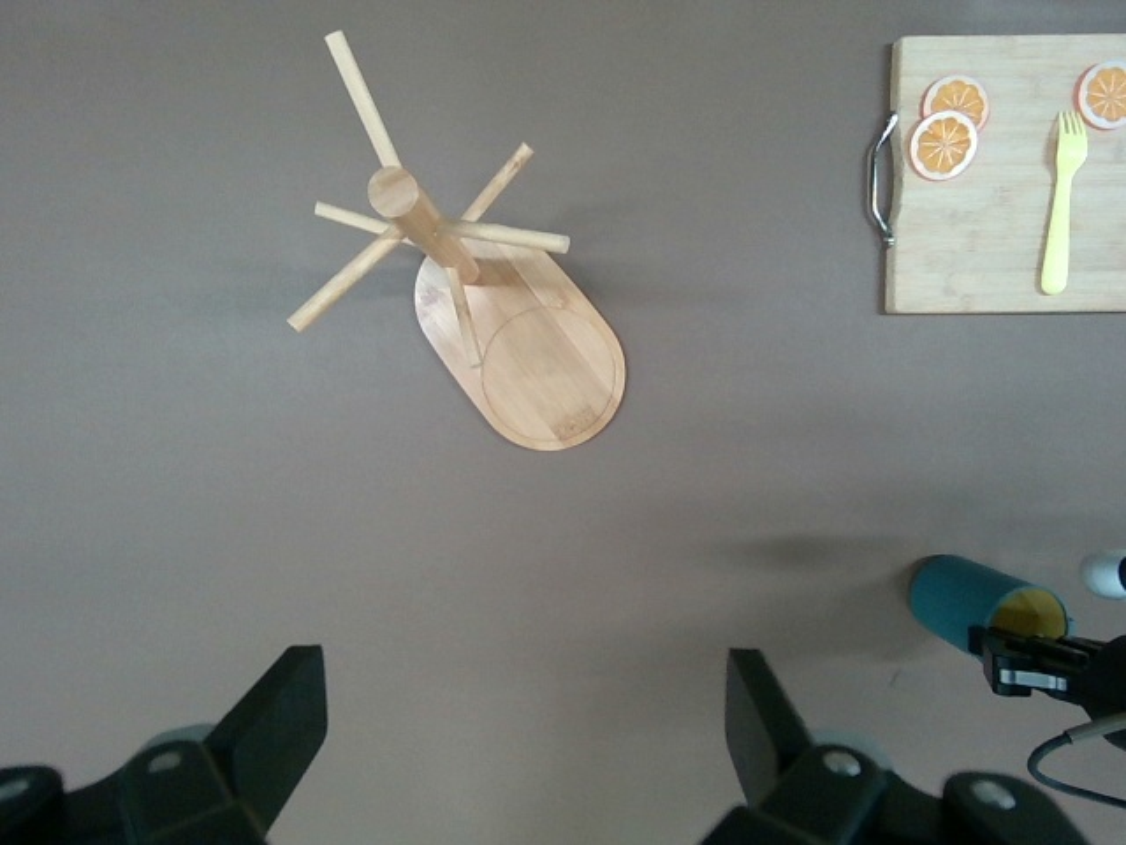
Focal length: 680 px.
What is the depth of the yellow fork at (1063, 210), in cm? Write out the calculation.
Physical span ~ 15.8 cm
Edge pixels: (1055, 295), (1074, 113)
Span in pixels = sqrt((1074 - 1055)**2 + (295 - 113)**2) = 183 px
Distance from the camera = focal length * physical span / span in pixels = 680 * 15.8 / 183 = 58.7 cm
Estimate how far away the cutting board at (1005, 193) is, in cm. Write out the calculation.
Physical span ~ 23.7 cm
Edge pixels: (1005, 37), (1005, 312)
Span in pixels = 312 - 37 = 275 px
Distance from the camera = focal length * physical span / span in pixels = 680 * 23.7 / 275 = 58.6 cm
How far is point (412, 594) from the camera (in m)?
0.64
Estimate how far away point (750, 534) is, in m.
0.64
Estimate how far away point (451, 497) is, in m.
0.63
